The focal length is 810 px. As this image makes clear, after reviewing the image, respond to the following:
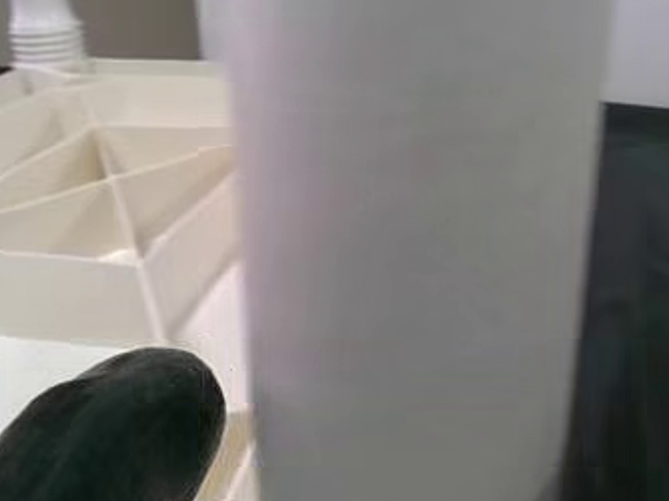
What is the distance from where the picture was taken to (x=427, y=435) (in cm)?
8.3

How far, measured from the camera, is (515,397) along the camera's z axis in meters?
0.085

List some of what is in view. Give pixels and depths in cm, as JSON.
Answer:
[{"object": "leg", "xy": [409, 229], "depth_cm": 7.4}]

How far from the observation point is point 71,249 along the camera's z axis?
1.158 ft

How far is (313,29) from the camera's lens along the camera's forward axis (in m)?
0.071

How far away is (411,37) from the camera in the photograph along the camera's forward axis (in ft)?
0.224

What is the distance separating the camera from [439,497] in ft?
0.281

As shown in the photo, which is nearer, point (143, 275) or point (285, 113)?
point (285, 113)

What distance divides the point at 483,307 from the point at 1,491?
0.045 m

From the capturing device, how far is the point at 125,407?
0.081 meters

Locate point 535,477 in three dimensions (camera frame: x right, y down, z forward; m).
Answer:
(0.023, 0.026, 0.091)

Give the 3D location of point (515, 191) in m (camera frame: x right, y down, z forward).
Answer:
(0.017, -0.005, 0.074)

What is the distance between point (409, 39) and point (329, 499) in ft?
0.163

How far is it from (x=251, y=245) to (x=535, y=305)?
0.031 meters

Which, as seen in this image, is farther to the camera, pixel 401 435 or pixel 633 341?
pixel 633 341

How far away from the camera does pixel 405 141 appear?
7.1cm

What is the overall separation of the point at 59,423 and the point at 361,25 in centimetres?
4.4
